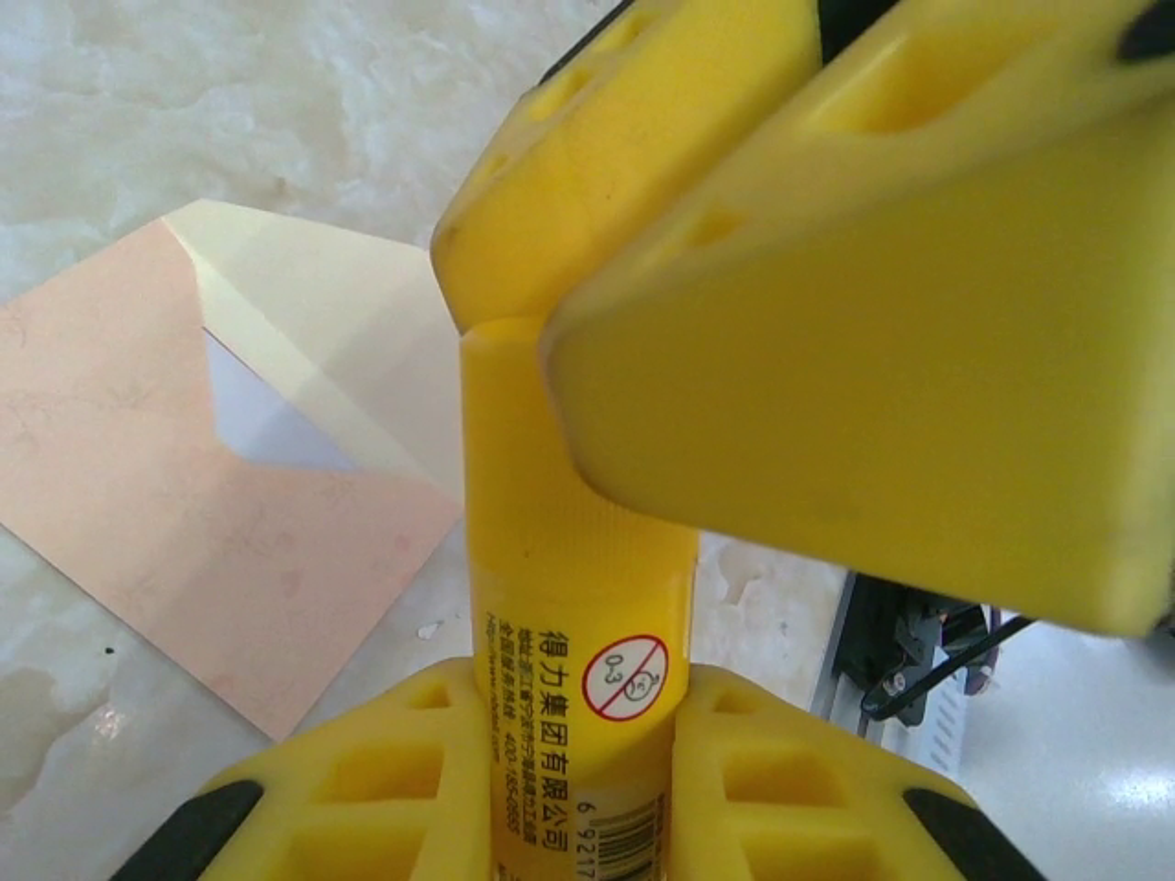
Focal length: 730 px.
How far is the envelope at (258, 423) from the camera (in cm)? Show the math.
True size ≈ 16.1 cm
Endpoints: (66, 271), (427, 558)
Apparent size = √((427 - 66)² + (558 - 271)²) = 461 px
Depth = focal length · true size / apparent size = 730 · 16.1 / 461 = 25.5 cm
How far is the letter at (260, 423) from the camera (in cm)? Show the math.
True size ≈ 2.6 cm
Endpoints: (236, 451), (282, 399)
Apparent size = √((282 - 236)² + (451 - 399)²) = 69 px
Depth = focal length · true size / apparent size = 730 · 2.6 / 69 = 27.5 cm
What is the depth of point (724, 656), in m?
0.36
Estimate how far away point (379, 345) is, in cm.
30.5
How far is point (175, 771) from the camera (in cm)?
21.7
